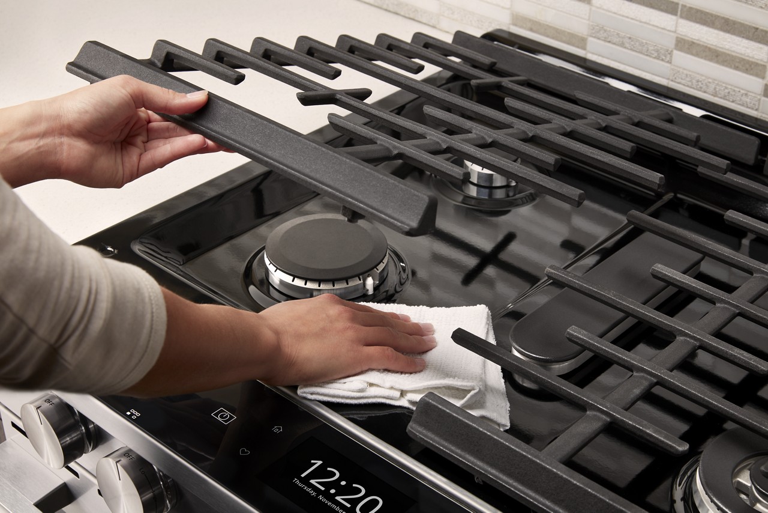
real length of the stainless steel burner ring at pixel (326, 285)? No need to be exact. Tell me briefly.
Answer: Around 9 cm long.
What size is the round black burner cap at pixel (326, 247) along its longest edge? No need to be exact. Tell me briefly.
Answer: It measures roughly 10 cm.
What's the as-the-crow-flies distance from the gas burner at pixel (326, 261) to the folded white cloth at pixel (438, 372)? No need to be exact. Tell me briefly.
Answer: Roughly 15 cm.
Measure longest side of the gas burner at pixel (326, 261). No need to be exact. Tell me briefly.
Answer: Maybe 13 cm.
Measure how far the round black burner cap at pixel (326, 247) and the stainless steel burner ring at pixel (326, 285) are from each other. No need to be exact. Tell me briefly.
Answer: Close to 4 cm.
